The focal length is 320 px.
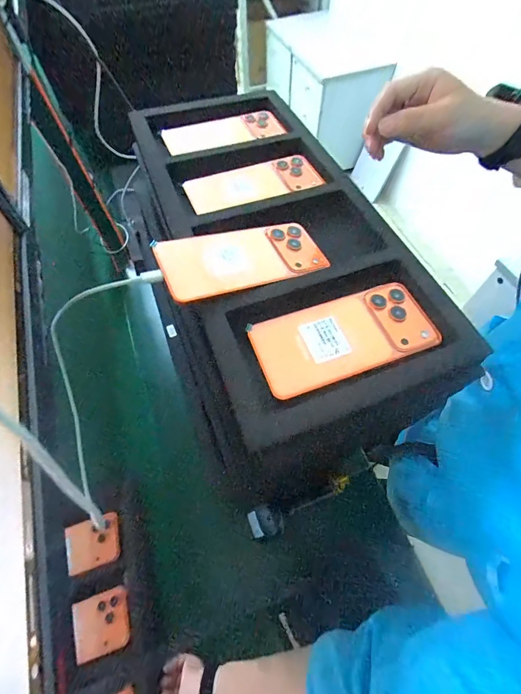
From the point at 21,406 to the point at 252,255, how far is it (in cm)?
22.5

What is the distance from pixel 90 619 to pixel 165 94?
1.332 metres

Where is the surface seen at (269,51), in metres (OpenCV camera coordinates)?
(0.048, -1.628, 1.781)

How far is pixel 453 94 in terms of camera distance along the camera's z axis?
318mm

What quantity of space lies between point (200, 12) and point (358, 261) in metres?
1.026

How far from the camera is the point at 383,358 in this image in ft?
0.913

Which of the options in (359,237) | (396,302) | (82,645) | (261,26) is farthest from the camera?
(261,26)

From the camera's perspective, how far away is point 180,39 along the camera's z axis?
2.972 feet

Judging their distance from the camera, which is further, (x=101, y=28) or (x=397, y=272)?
(x=101, y=28)

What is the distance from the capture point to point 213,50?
966mm

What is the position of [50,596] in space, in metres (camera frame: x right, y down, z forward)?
(-0.118, 0.140, 0.181)

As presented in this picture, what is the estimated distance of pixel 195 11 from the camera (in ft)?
2.860

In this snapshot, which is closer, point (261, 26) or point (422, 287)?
point (422, 287)

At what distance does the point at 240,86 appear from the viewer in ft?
6.751

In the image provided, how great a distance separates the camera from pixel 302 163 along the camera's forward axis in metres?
0.412

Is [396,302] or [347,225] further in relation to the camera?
[347,225]

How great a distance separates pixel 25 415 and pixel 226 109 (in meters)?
0.492

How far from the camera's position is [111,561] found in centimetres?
52.1

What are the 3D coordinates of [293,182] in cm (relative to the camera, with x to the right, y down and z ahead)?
(4.1, -20.4, 40.0)

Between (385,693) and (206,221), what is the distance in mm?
441

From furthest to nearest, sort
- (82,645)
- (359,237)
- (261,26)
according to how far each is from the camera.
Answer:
(261,26)
(82,645)
(359,237)

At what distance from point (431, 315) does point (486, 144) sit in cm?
20.9

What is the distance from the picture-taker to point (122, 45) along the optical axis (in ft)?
2.927
